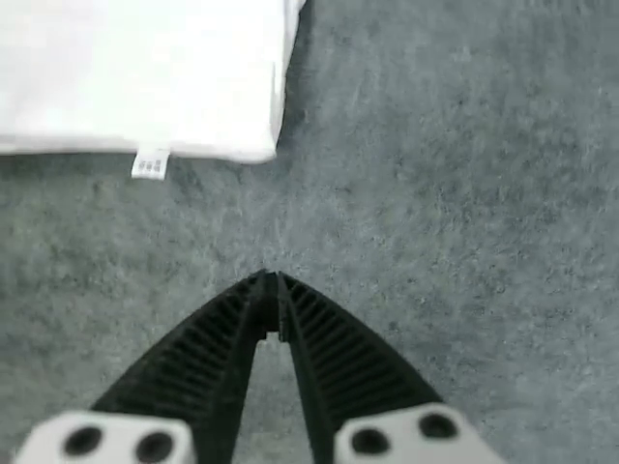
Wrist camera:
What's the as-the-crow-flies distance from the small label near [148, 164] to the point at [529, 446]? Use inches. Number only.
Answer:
11.1
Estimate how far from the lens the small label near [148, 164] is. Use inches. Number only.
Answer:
8.4
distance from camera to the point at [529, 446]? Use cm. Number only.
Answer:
27.7
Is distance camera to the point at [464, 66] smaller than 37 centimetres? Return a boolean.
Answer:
true
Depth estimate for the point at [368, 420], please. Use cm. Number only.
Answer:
7.7
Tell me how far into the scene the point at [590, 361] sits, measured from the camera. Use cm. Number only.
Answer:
27.1
